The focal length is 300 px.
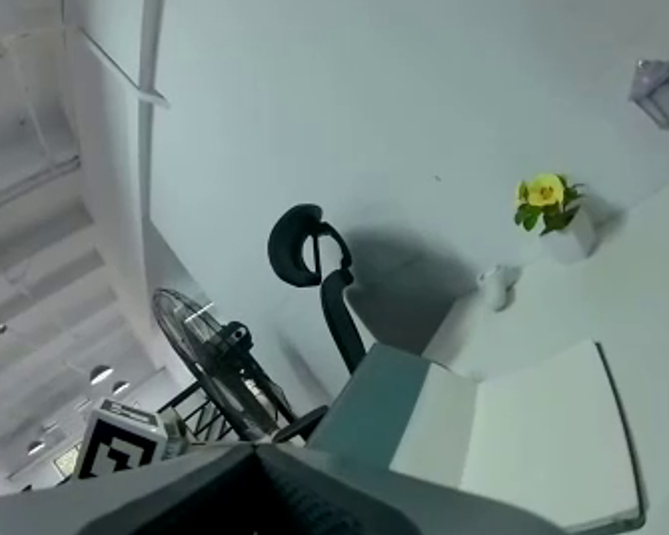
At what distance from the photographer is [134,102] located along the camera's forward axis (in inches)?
42.19

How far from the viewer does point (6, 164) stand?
5.021 feet

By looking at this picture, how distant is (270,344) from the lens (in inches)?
60.74

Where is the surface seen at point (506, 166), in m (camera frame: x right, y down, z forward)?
(0.323, -0.186, 0.541)

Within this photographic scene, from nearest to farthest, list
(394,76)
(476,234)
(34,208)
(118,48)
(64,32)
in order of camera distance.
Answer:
(394,76)
(476,234)
(118,48)
(64,32)
(34,208)

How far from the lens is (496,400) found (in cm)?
32.2

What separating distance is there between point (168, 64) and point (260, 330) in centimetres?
130.7

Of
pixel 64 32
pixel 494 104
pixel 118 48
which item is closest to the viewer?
pixel 494 104

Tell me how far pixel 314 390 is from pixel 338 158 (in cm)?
116.2

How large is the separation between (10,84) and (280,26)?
2.292 meters

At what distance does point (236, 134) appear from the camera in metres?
0.921

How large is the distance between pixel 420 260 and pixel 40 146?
3026 mm

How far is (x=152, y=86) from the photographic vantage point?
103.8 centimetres

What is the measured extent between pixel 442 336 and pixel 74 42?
231.2 cm

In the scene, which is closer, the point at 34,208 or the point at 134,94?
the point at 134,94

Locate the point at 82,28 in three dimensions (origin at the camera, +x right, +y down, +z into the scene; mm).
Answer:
(-1251, -1349, 1029)

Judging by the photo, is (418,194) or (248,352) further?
(248,352)

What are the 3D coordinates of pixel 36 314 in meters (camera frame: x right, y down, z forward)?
(-3.861, 0.581, 2.722)

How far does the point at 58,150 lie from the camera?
6.192ft

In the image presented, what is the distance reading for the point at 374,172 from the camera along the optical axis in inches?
28.18

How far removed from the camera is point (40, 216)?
232.0 cm

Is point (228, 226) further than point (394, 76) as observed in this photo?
Yes

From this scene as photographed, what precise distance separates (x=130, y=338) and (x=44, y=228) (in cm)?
251.5
